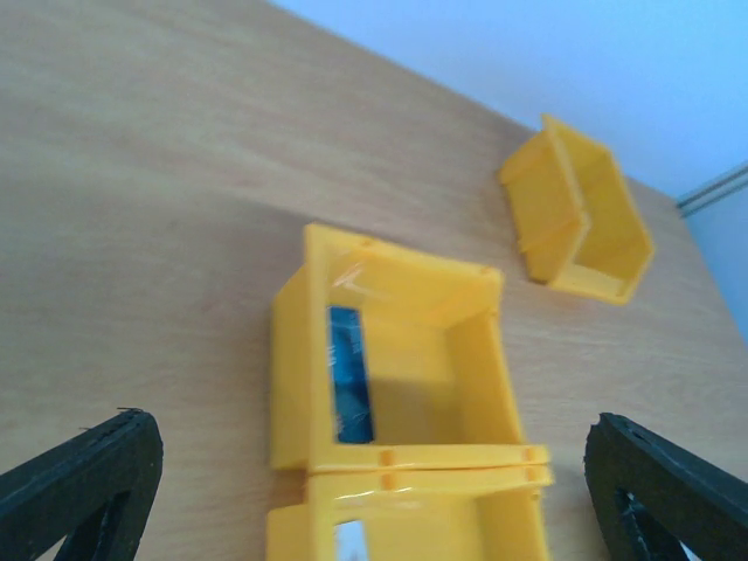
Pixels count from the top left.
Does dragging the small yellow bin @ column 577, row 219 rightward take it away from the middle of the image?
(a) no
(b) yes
b

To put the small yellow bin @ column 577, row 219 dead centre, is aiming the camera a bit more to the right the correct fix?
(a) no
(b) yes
b

